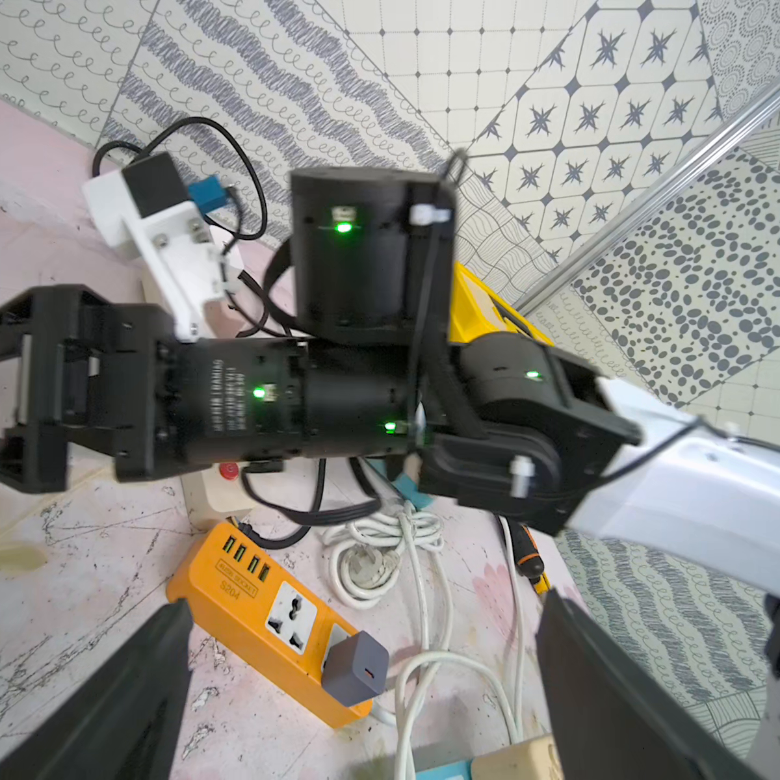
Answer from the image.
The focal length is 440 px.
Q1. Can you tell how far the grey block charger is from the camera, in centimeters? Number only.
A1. 27.7

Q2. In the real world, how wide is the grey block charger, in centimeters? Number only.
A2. 4.8

